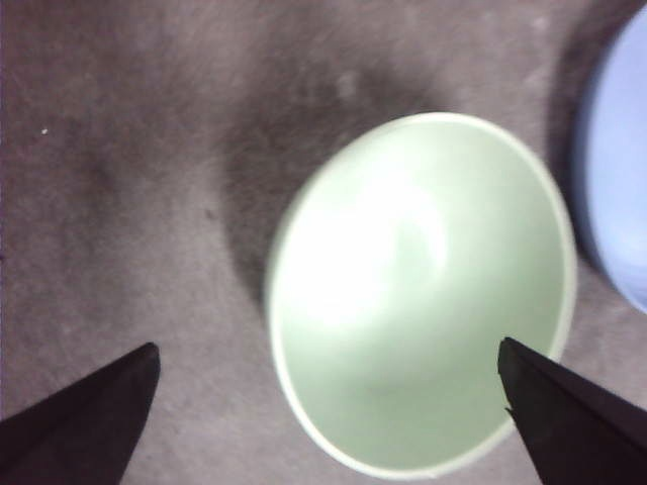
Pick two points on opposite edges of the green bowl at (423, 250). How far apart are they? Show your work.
True span: about 13.6 cm
Edge pixels: (316, 443), (517, 140)
Apparent span = sqrt((517 - 316)^2 + (443 - 140)^2) = 364 px
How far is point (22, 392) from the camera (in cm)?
16.8
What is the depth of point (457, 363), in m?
0.215
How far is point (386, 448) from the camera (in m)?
0.178
